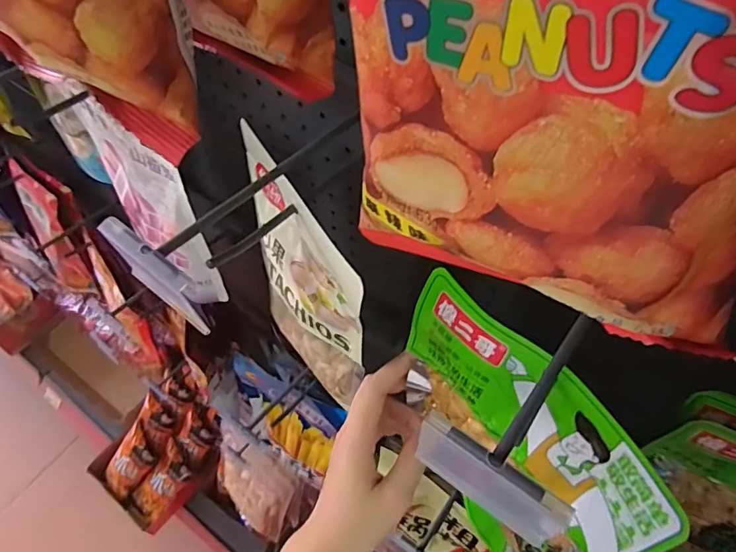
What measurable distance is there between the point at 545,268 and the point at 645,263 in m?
0.02

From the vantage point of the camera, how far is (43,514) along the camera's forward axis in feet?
4.26

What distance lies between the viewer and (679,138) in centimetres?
8.3

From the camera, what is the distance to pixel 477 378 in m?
0.29

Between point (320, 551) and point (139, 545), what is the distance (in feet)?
4.18

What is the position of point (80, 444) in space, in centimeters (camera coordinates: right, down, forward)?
(-75.7, 44.2, 135.6)

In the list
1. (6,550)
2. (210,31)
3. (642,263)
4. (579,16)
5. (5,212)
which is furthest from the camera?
(6,550)

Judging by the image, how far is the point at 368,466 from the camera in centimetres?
33.3

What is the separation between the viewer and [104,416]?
1.23m

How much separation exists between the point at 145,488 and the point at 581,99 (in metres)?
1.25

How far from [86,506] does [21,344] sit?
45.0cm

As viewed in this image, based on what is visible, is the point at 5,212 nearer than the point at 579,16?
No

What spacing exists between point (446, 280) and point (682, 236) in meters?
0.19

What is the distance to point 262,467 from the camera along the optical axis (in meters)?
0.86

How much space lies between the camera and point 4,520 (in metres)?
1.28

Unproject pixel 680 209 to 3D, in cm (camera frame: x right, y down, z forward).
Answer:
(5.6, -1.2, 9.2)

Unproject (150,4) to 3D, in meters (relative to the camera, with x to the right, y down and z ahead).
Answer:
(-0.064, -0.080, 0.152)

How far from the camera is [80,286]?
0.85m

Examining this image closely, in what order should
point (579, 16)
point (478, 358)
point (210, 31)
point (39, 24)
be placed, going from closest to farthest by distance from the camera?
1. point (579, 16)
2. point (39, 24)
3. point (210, 31)
4. point (478, 358)

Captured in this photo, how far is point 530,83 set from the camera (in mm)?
90

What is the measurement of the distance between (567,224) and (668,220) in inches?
0.71

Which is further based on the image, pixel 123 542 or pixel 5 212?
pixel 123 542

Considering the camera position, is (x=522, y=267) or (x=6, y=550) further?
(x=6, y=550)
